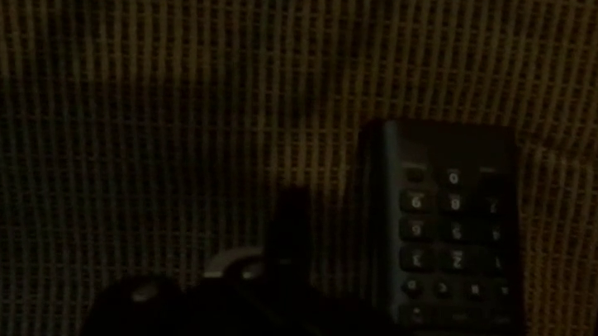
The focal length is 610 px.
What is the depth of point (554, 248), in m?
0.235
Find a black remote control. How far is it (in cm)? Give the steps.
Location: (441, 164)
Endpoints: (372, 232), (517, 225)
Size in pixels = sqrt((517 - 372)^2 + (232 - 225)^2) = 145 px
Actual size ≈ 4.8 cm
Distance = focal length * actual size / size in pixels = 610 * 4.8 / 145 = 20.2 cm
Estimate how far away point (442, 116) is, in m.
0.223
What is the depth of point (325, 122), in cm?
22.1
